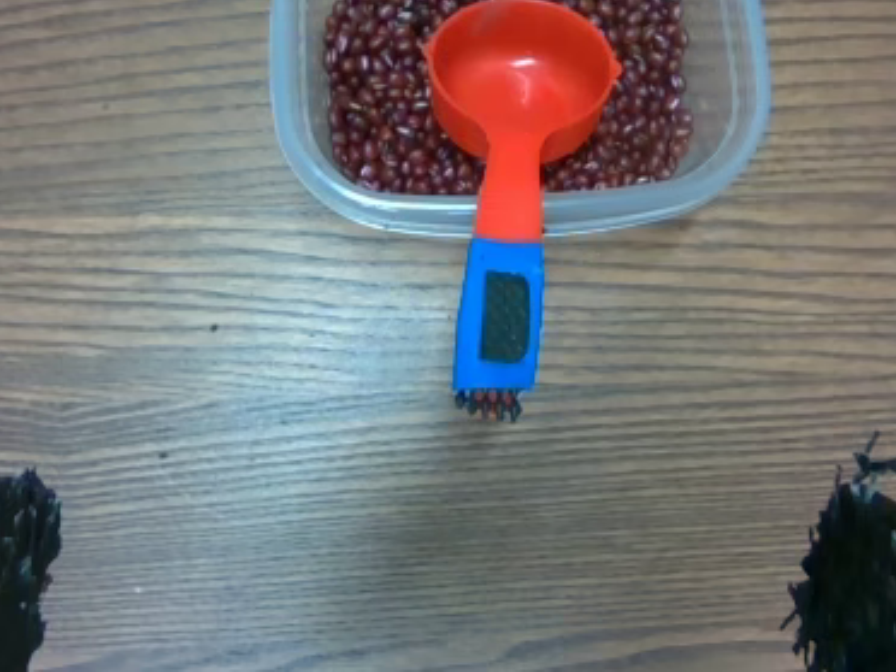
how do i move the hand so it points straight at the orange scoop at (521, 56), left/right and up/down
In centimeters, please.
Right 2.9 cm, up 1.0 cm.
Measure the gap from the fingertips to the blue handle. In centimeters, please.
12.6 cm.
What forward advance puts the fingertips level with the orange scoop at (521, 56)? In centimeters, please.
22.5 cm.
